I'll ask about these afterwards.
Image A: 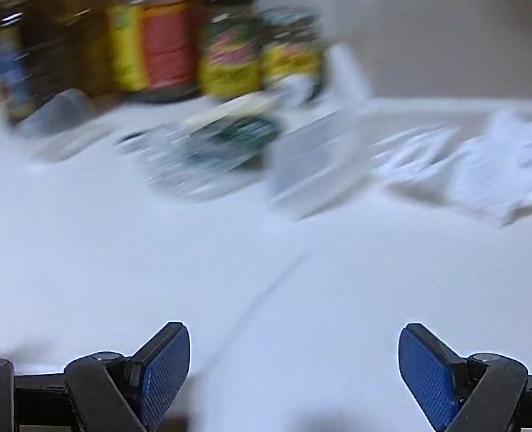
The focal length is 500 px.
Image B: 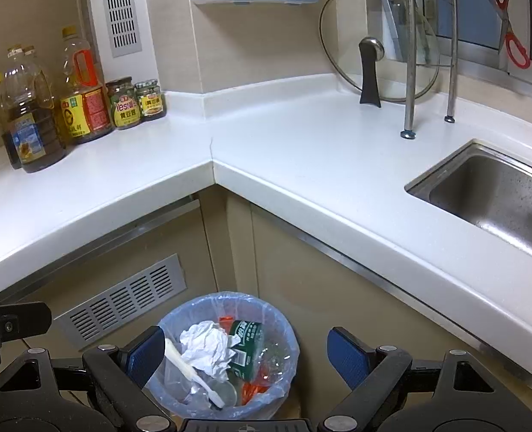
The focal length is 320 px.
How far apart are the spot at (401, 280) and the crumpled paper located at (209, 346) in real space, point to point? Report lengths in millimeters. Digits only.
286
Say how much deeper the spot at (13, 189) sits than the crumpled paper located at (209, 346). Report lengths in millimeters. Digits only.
66
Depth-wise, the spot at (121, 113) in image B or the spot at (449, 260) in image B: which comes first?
spot at (449, 260) in image B
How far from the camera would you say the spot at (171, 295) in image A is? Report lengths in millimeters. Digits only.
310
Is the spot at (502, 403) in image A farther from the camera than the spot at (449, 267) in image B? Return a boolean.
False
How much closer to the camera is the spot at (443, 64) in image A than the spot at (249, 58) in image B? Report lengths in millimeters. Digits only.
290
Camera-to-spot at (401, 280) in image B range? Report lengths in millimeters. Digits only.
284
